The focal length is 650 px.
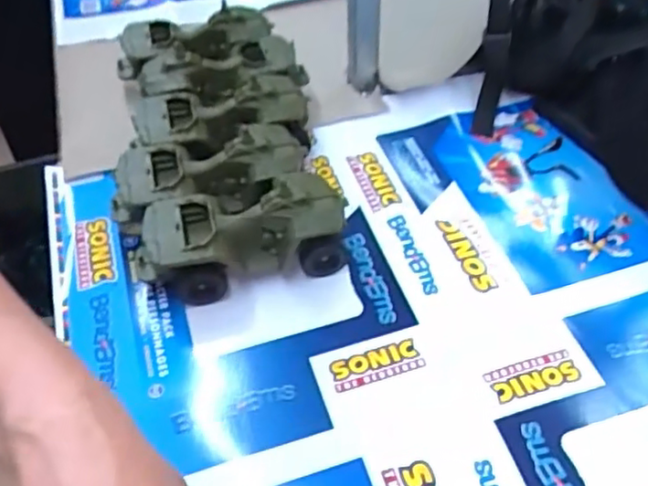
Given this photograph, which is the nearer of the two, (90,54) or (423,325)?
(423,325)

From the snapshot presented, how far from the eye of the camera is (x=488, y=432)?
0.503 meters

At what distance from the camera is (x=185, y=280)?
1.893 ft

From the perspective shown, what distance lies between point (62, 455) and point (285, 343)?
384mm

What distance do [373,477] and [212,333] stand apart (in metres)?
0.210

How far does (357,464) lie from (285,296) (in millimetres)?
176

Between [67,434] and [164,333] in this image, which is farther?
[164,333]

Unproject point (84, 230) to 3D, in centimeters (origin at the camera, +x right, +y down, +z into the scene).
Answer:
(-24.4, -1.3, 66.2)

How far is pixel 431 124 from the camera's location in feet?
2.469

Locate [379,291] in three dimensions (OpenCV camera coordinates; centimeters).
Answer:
(5.1, 4.5, 60.0)

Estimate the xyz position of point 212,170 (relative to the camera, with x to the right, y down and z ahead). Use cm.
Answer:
(-10.8, -7.0, 63.0)

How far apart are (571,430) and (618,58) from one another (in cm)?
39.5

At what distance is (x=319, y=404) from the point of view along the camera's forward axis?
53.0cm

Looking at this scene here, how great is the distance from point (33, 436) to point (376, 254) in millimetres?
464

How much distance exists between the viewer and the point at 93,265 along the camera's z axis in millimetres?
638

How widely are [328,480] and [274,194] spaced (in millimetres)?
242

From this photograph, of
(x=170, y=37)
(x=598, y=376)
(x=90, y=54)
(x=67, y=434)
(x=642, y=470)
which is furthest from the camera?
(x=90, y=54)

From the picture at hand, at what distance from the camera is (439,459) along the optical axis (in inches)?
19.27

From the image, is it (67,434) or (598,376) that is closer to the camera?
(67,434)

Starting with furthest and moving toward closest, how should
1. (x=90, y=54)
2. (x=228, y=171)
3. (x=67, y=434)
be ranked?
1. (x=90, y=54)
2. (x=228, y=171)
3. (x=67, y=434)

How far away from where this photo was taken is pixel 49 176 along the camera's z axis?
69.8 centimetres

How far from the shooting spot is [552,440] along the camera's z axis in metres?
0.498

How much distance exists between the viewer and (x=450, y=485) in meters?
0.479
